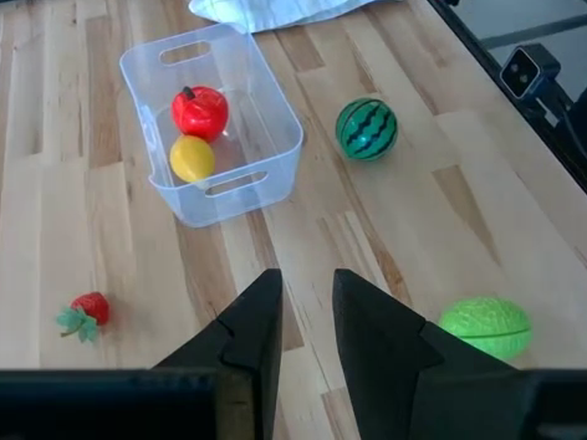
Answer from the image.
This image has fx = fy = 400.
Relative to the striped green watermelon, the strawberry @ x=85, y=316 is on the left in the image.
direction to move the strawberry @ x=85, y=316 to reach the red pepper, left or right: right
The answer for where the red pepper is vertically in the image relative to the strawberry @ x=85, y=316 is up.
Vertical direction of the striped green watermelon from the strawberry @ x=85, y=316 in the frame: up
Vertical direction in the photo, the strawberry @ x=85, y=316 to the yellow lemon: up.
To place the striped green watermelon at the yellow lemon, the robot would have to move it horizontally to the left in the image.
